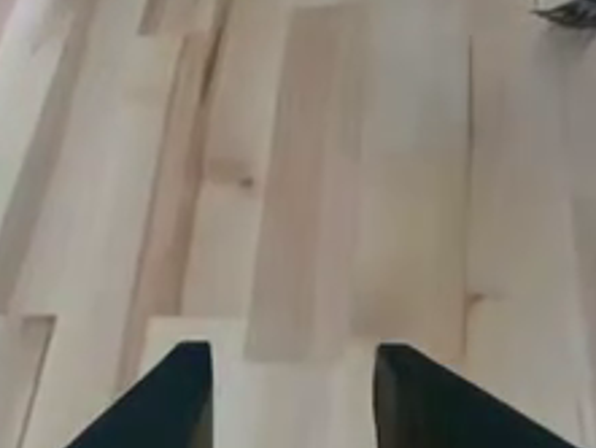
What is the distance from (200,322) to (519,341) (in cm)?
12.9

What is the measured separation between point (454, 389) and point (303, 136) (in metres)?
0.340

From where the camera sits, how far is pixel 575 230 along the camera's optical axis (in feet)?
1.228

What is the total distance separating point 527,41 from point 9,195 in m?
0.270

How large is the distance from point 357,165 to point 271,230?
5.2cm

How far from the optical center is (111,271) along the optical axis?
39.5cm

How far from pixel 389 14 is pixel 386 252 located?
15.3cm

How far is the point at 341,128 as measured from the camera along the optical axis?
0.427 m

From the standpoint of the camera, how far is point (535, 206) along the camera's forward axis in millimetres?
385

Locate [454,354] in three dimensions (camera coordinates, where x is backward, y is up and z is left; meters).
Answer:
(-0.348, -0.051, -0.060)

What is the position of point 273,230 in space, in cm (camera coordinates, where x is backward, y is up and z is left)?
(-39.6, -0.3, 1.2)

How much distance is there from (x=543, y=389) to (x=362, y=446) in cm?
7.0

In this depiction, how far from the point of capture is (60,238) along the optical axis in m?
0.411

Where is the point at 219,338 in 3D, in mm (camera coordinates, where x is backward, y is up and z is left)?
(-367, -48, 34)

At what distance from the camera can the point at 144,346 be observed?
1.209ft

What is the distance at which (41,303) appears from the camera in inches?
15.34

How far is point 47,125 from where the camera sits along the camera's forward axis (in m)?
0.459

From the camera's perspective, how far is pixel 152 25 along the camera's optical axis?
49.6 cm
